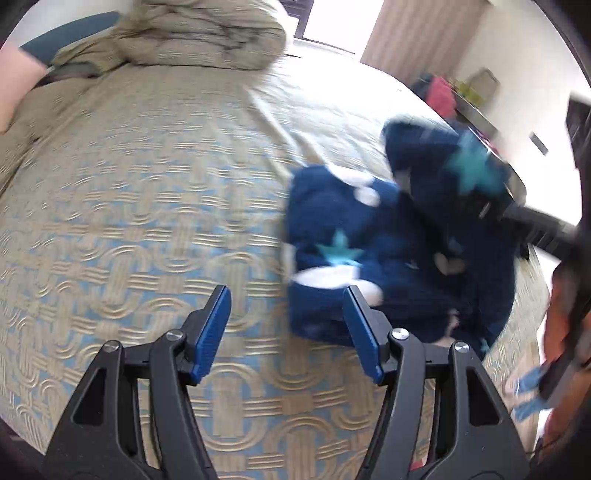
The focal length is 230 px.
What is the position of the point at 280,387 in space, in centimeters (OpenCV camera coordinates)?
(-0.5, 12.6, 15.8)

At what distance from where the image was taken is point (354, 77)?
0.80 m

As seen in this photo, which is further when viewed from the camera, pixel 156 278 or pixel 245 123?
pixel 245 123

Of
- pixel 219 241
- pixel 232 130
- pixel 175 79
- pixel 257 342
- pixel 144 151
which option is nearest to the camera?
pixel 257 342

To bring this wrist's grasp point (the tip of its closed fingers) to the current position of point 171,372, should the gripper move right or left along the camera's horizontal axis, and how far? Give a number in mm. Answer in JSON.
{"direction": "left", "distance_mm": 35}

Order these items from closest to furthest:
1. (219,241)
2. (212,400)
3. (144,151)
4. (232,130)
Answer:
(212,400) → (219,241) → (144,151) → (232,130)

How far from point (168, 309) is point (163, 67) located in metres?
0.72

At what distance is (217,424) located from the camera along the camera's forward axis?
0.13m

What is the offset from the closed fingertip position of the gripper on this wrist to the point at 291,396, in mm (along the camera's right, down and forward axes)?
(5, 99, 25)

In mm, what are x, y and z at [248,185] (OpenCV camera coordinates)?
(-49, -66, 292)

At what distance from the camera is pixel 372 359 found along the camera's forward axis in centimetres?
6.8

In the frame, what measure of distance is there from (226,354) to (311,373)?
0.07m

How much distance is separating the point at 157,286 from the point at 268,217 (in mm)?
147

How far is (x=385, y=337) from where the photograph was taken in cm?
7.3

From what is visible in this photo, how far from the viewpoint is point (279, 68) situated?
2.059 feet

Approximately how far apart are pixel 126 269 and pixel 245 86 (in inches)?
19.62

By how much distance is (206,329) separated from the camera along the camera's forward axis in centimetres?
7.9

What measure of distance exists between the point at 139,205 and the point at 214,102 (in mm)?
294

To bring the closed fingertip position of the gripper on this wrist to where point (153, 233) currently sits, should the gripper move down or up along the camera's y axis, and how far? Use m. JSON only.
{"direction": "up", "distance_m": 0.037}

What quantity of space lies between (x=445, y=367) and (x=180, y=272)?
21.7cm

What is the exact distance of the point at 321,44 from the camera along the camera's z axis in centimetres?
161.1

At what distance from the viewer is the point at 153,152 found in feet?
0.94

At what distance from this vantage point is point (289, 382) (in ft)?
0.53

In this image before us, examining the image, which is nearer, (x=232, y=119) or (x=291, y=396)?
(x=291, y=396)

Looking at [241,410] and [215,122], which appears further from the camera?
[215,122]

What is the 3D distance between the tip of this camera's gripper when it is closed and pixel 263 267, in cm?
9.8

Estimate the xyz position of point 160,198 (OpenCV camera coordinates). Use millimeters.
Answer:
(-153, -45, 245)
